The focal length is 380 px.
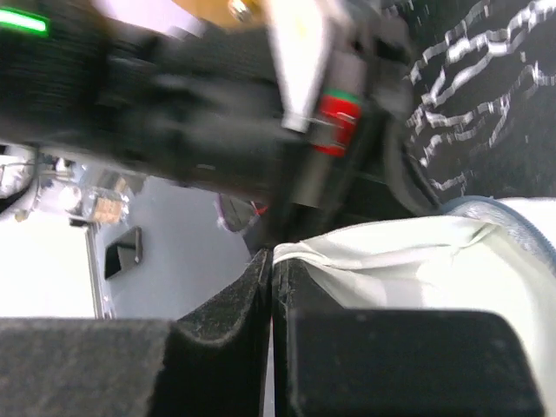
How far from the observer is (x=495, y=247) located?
0.165 metres

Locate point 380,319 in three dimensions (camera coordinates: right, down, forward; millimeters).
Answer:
(9, 10, 33)

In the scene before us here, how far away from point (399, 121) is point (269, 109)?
43mm

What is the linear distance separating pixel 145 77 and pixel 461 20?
325 millimetres

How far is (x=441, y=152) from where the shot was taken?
1.069 ft

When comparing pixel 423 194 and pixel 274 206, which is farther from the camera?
pixel 423 194

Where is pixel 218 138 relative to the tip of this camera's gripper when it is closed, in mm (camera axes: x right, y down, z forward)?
(-20, -43, -17)

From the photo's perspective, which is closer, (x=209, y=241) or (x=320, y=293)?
(x=320, y=293)

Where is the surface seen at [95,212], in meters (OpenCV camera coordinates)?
(-0.353, 0.008, 0.748)

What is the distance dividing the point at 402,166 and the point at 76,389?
13.7cm

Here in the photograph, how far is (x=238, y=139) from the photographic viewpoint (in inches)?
5.18

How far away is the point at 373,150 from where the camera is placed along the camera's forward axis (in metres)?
0.127

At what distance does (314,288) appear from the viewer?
0.320 feet

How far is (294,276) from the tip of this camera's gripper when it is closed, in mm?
43

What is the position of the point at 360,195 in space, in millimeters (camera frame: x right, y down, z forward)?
(34, -5, 155)

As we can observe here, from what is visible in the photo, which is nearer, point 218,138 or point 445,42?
point 218,138

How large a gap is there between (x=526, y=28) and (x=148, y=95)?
0.314 meters

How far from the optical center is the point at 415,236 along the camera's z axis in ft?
0.532

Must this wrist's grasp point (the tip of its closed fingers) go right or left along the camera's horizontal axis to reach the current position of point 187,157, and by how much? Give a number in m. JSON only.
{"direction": "left", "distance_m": 0.032}

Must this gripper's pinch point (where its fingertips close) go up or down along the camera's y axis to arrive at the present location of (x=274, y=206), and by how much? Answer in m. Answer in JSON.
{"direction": "up", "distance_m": 0.019}

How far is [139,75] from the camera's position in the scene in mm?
124

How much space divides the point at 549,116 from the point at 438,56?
0.119 m

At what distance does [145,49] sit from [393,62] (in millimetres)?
82

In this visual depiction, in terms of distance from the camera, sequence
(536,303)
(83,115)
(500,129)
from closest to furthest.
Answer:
(83,115), (536,303), (500,129)

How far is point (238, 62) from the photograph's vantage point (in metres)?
0.130

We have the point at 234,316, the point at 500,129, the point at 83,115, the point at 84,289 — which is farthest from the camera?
the point at 84,289

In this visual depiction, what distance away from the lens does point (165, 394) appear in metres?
0.030
